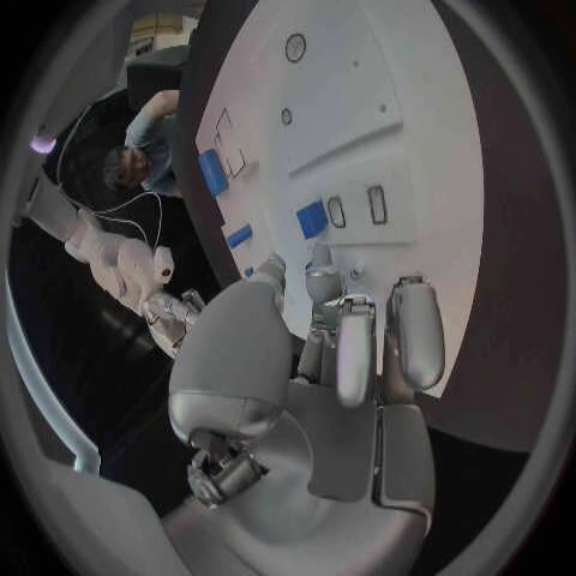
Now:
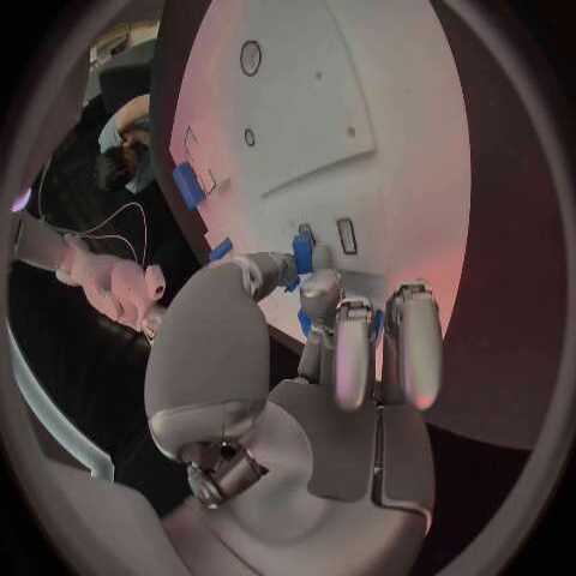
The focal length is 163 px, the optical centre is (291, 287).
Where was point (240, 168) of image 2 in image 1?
[272, 148]
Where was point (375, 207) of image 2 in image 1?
[403, 173]
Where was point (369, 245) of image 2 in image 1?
[397, 212]
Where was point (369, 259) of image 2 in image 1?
[397, 228]
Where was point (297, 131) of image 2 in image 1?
[333, 108]
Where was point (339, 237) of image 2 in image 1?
[369, 206]
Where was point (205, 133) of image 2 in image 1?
[240, 115]
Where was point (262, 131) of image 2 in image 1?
[300, 110]
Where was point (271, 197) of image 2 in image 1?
[301, 175]
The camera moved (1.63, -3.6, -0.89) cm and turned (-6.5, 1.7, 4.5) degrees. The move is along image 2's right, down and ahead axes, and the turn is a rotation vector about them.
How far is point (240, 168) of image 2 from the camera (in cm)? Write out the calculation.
Match in image 1: (272, 148)
Lens distortion: too large to triangulate
Estimated depth ≈ 14.0 cm
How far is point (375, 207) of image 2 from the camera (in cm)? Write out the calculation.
Match in image 1: (403, 173)
Lens distortion: too large to triangulate
Estimated depth ≈ 8.6 cm
